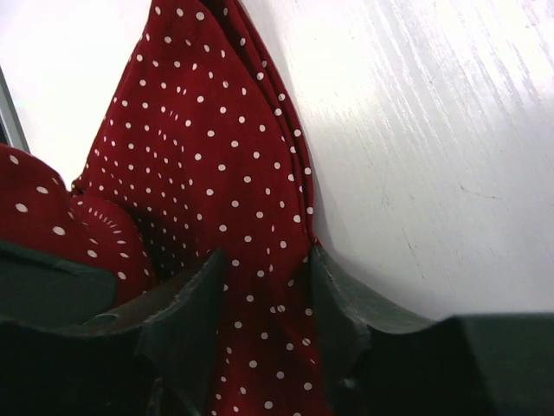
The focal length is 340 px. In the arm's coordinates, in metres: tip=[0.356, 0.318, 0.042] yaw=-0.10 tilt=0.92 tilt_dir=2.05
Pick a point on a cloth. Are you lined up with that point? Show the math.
Cloth: at (199, 152)
Where the gripper would land if lowered straight down: (266, 254)
Error right in the image ~ -0.022 m
Error up in the image ~ 0.044 m
Image right, in the arm's axes = (cos(yaw), sin(yaw)) = (cos(-0.10), sin(-0.10)) = (0.995, -0.100)
Image up, in the arm's axes = (-sin(yaw), cos(yaw)) = (0.100, 0.995)
Move = error right * image right + error up * image up = -0.022 * (0.995, -0.100) + 0.044 * (0.100, 0.995) = (-0.017, 0.046) m
Target = tip + move = (0.356, 0.318) + (-0.017, 0.046) = (0.339, 0.364) m
Distance to move = sqrt((-0.017)**2 + 0.046**2) = 0.049 m
Lined up (within 0.02 m)? 0.049 >= 0.02, so no
